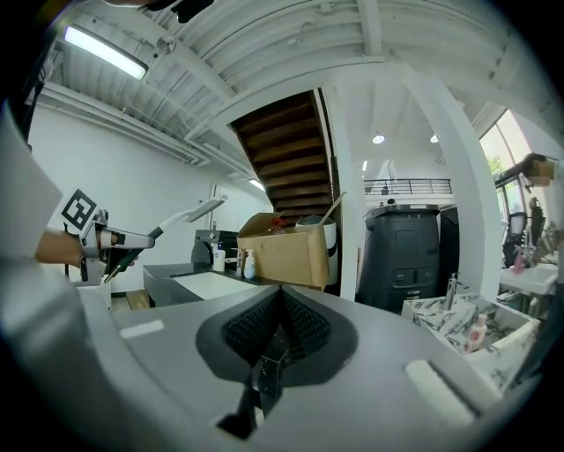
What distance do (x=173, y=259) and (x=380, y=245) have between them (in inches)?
118.10

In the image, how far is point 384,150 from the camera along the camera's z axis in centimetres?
457.2

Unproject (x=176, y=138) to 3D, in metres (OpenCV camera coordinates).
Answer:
(-2.002, -1.570, 1.868)

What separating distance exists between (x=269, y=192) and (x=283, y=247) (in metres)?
2.044

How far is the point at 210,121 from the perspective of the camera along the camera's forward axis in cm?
140.9

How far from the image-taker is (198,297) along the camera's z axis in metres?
0.424

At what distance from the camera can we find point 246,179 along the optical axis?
3271 millimetres

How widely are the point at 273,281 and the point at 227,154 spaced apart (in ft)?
8.435

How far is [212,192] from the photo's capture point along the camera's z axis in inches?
111.79

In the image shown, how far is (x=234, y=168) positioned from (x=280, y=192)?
1.178 metres

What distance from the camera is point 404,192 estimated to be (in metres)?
4.567

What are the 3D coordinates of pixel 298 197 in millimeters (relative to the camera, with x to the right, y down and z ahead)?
(297, -474, 2561)

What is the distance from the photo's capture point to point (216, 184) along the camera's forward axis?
2.920 m

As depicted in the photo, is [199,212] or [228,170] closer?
[199,212]

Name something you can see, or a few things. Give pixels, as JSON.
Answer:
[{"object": "squeegee", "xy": [180, 217]}]

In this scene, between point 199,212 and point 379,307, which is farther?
point 379,307

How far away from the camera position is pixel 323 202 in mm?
2397
